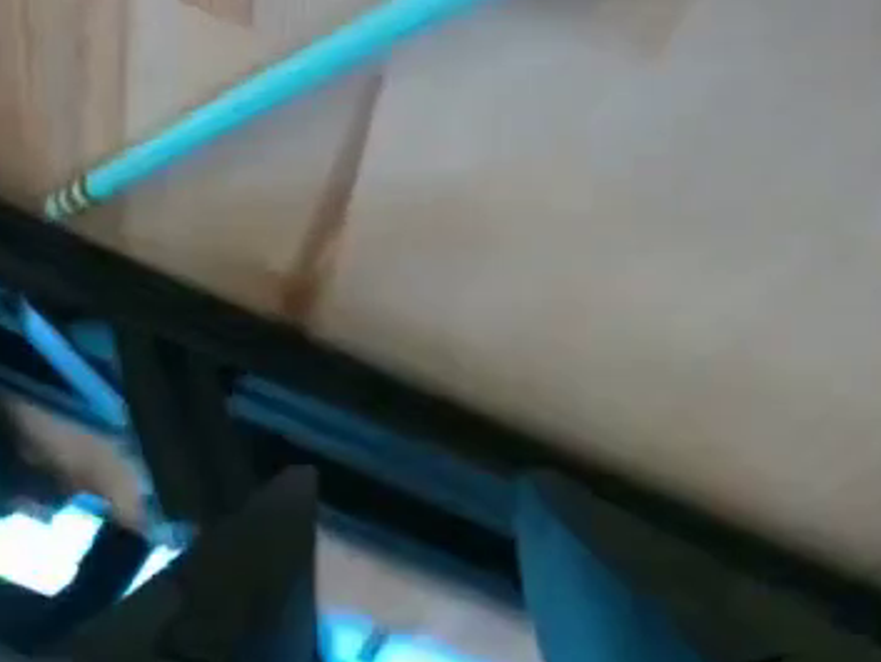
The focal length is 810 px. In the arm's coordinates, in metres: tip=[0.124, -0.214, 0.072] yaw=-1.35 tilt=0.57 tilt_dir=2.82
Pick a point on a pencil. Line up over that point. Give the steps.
Pencil: pixel (353, 53)
Where the gripper would land: (537, 177)
Offset right in the picture ≈ -0.038 m
Offset up in the picture ≈ 0.022 m
Picture right, in the arm's axes = (cos(yaw), sin(yaw)) = (cos(-1.35), sin(-1.35)) = (0.219, -0.976)
Picture up, in the arm's axes = (-sin(yaw), cos(yaw)) = (0.976, 0.219)
Move = offset right × picture right + offset up × picture up = -0.038 × (0.219, -0.976) + 0.022 × (0.976, 0.219) = (0.013, 0.042) m
Target = tip + move = (0.124, -0.214) + (0.013, 0.042) = (0.137, -0.172) m
Distance to move = √(0.013² + 0.042²) = 0.044 m
Lined up before moving (within 0.02 m)? 0.044 ≥ 0.02, so no
